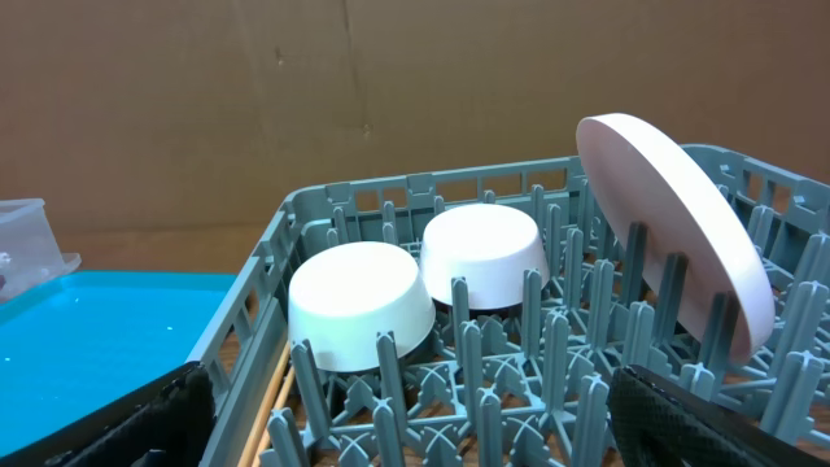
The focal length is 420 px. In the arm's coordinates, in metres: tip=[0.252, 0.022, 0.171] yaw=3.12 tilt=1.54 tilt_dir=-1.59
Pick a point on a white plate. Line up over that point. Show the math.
White plate: at (658, 192)
Going straight down, the gripper lands: below the picture
Gap right in the picture ≈ 0.135 m
Gap up in the picture ≈ 0.151 m
Picture right, in the arm's axes = (cos(yaw), sin(yaw)) = (cos(3.12), sin(3.12)) = (-1.000, 0.022)
Picture up, in the arm's axes = (-sin(yaw), cos(yaw)) = (-0.022, -1.000)
Move = gap right * picture right + gap up * picture up = 0.135 * (-1.000, 0.022) + 0.151 * (-0.022, -1.000) = (-0.138, -0.148) m
Goal = tip + move = (0.252, 0.022) + (-0.138, -0.148) = (0.114, -0.126) m
Distance to move = sqrt((-0.138)^2 + (-0.148)^2) = 0.202 m
Lined up before moving (within 0.02 m)? 0.202 >= 0.02, so no
